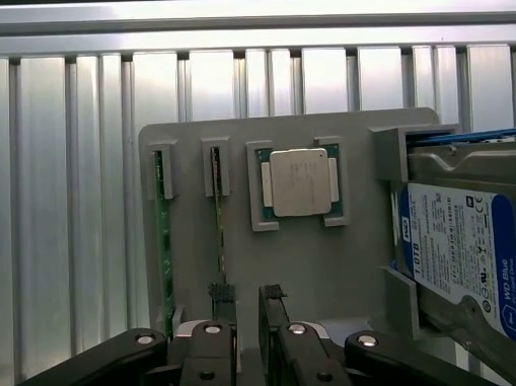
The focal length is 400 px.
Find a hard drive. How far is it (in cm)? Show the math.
Position in the image: (474, 206)
Edge pixels: (473, 143), (473, 354)
Apparent size = 354 - 143 = 211 px
True size: about 10.0 cm
Depth = focal length * true size / apparent size = 400 * 10.0 / 211 = 19.0 cm
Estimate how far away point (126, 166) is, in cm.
27.9
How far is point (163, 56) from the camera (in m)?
0.281
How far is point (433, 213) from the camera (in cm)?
21.4
